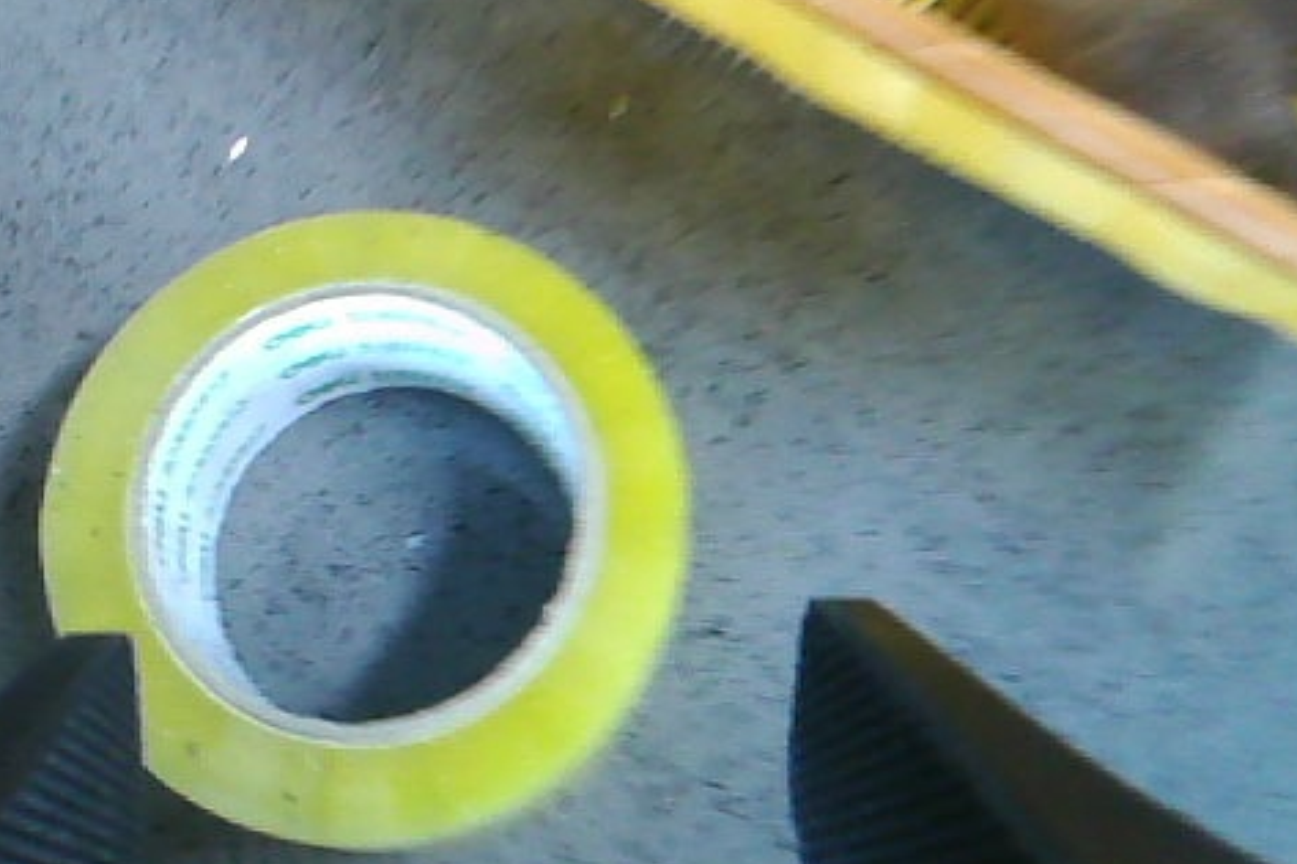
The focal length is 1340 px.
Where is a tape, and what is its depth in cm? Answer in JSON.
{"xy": [319, 311], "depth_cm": 25.4}
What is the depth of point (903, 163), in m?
0.298
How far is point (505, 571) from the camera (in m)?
0.275
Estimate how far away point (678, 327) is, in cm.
29.1
